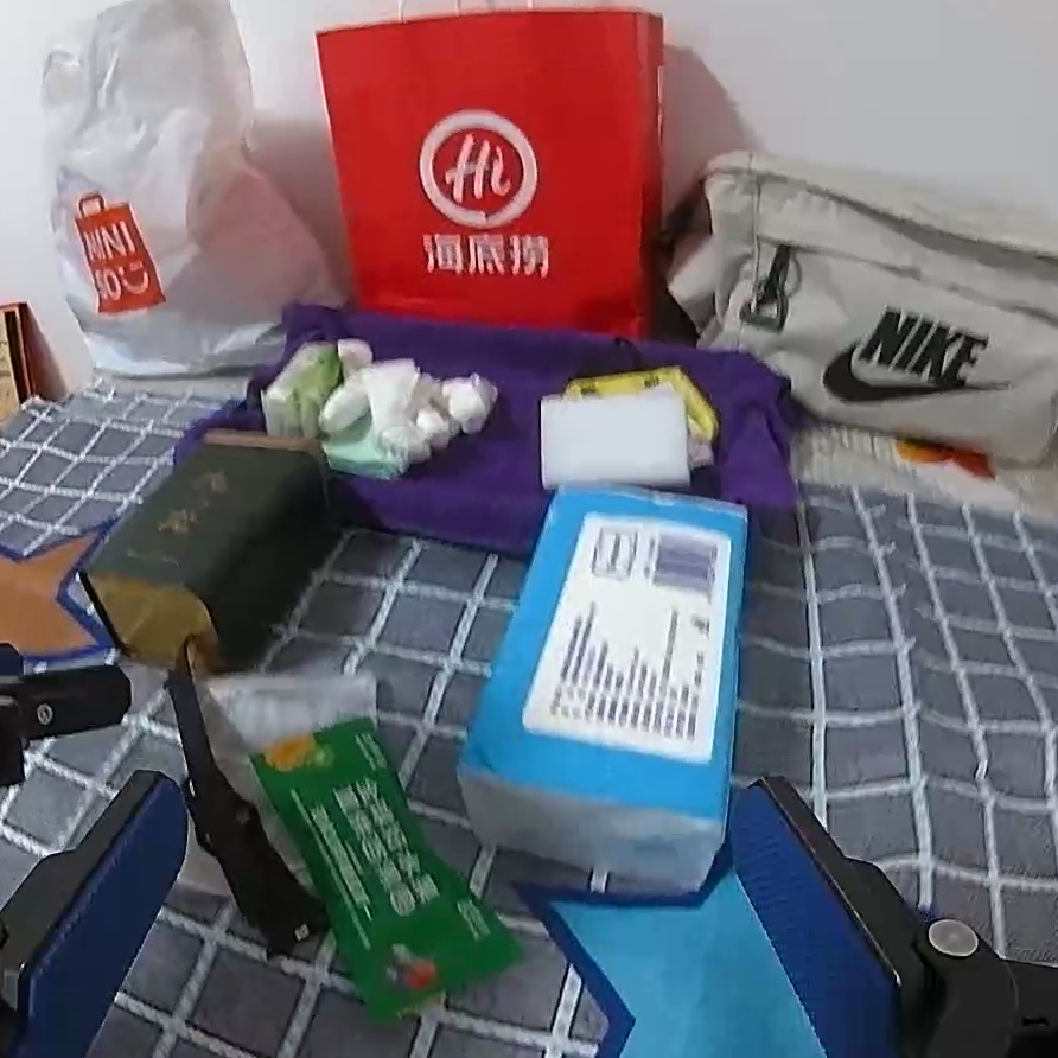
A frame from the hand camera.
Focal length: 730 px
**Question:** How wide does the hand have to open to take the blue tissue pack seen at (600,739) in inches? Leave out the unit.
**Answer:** 3.4

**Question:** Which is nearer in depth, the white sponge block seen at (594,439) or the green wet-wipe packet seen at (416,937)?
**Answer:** green wet-wipe packet

